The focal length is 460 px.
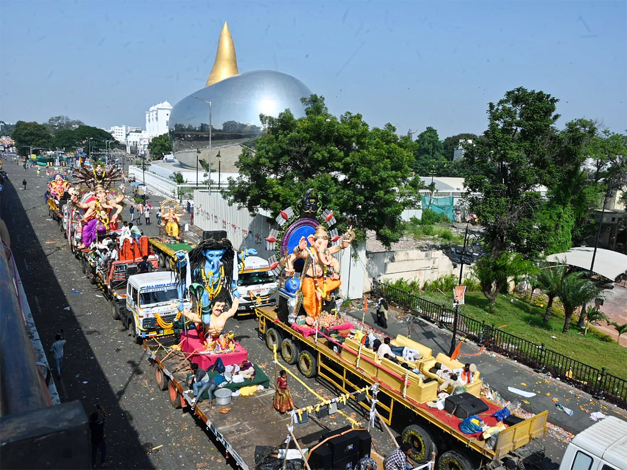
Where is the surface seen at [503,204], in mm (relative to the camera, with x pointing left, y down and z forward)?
(-9463, -1493, 22766)

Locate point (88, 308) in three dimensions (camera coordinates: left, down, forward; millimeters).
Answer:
(8965, 2940, 18219)

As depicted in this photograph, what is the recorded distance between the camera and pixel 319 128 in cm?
2006

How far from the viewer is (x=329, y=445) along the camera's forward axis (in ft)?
25.2

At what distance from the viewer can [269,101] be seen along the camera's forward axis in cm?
5928

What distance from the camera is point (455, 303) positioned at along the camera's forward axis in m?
14.3

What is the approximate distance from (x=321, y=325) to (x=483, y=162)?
14588 mm

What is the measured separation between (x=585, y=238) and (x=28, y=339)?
130 feet

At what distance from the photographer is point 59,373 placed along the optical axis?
12.5m

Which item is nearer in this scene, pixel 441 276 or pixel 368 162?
pixel 368 162

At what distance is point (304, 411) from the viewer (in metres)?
9.51

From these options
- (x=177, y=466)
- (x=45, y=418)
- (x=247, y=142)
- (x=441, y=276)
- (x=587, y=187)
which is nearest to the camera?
(x=45, y=418)

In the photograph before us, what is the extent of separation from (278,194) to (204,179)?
39399mm

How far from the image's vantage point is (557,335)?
60.7 ft

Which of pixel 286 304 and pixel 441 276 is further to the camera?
pixel 441 276

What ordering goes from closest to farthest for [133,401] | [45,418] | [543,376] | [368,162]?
[45,418] → [133,401] → [543,376] → [368,162]

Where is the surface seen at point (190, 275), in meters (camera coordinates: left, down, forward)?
(3.16, 1.06, 11.83)

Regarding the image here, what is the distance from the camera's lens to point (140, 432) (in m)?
10.5

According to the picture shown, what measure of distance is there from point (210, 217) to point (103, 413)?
21645 millimetres

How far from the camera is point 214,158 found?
62.1 metres

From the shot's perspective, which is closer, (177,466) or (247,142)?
(177,466)

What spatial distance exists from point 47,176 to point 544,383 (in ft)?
236

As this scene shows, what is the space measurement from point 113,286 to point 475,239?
20988mm
